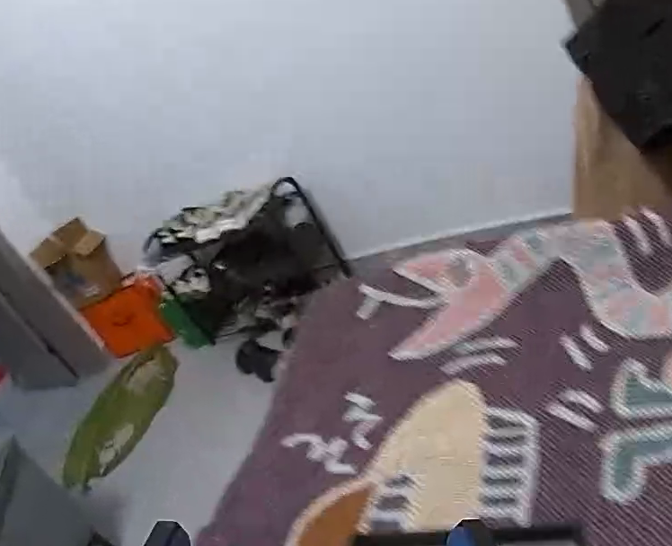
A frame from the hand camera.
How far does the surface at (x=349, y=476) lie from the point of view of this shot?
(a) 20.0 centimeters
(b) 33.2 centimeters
b
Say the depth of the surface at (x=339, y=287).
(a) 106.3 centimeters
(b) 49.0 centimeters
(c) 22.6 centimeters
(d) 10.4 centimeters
b
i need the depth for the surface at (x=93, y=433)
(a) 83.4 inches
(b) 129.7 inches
a
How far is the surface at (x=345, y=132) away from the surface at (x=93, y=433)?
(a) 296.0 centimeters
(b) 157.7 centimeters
b
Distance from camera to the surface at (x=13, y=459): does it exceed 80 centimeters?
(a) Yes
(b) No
a
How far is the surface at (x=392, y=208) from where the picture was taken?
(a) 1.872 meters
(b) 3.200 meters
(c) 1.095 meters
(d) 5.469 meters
a
